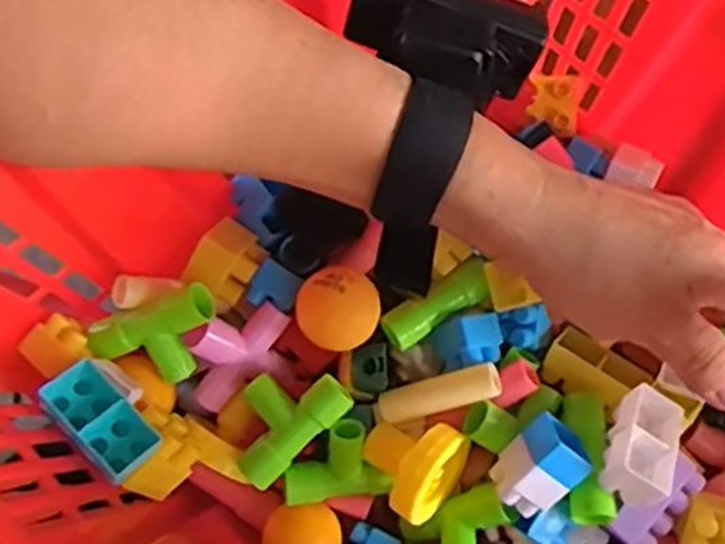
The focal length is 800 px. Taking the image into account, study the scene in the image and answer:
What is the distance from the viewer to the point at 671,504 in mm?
346

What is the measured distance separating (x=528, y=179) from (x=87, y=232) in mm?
231

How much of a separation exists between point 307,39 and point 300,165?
3.9 cm

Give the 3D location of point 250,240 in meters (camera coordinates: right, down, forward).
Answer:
(-0.053, -0.015, 0.384)

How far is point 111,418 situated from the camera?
0.331 meters

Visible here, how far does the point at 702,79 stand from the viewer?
322mm

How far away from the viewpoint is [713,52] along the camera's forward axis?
0.311m

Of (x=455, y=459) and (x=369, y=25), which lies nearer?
(x=369, y=25)

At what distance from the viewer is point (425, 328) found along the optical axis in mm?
370

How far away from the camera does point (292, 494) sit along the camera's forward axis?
0.362 meters

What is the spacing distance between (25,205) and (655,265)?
0.871ft

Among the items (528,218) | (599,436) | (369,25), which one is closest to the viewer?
(528,218)

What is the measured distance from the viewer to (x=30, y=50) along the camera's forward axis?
0.228 m

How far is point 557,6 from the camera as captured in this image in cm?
38.2

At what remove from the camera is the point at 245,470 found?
1.176 ft

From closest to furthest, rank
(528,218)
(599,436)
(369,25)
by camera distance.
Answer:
1. (528,218)
2. (369,25)
3. (599,436)

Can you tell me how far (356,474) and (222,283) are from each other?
0.354 ft

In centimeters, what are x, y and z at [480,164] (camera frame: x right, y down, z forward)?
(3.7, -3.4, 24.9)

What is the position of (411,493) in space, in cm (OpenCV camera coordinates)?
(2.1, 9.4, 33.7)

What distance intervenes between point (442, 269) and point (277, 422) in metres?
0.104

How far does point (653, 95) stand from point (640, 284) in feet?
0.428

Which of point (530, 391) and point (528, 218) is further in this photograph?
point (530, 391)

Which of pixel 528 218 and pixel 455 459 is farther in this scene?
pixel 455 459
